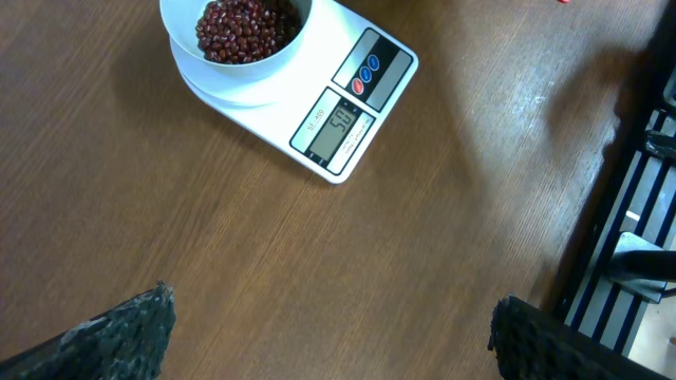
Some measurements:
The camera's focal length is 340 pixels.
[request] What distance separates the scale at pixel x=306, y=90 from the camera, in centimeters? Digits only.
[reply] 32.0
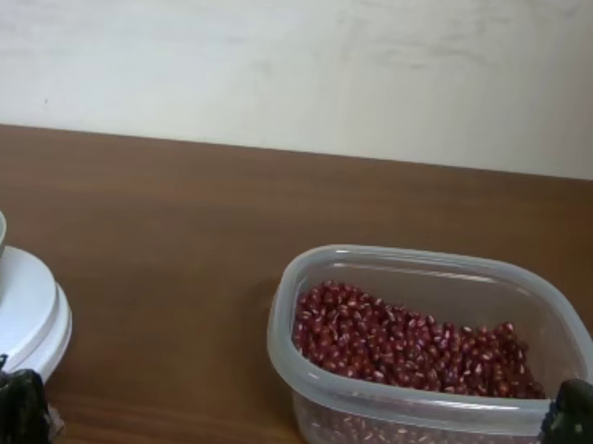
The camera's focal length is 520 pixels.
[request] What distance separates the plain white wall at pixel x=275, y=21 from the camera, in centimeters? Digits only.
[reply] 55.7
